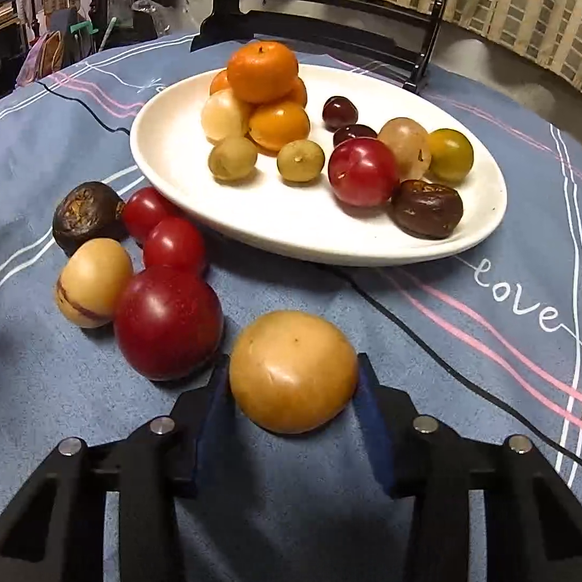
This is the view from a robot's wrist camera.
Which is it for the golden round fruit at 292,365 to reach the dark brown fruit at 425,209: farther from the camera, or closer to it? Farther.
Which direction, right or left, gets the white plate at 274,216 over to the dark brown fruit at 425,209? Right.
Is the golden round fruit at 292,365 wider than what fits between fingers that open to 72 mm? No.
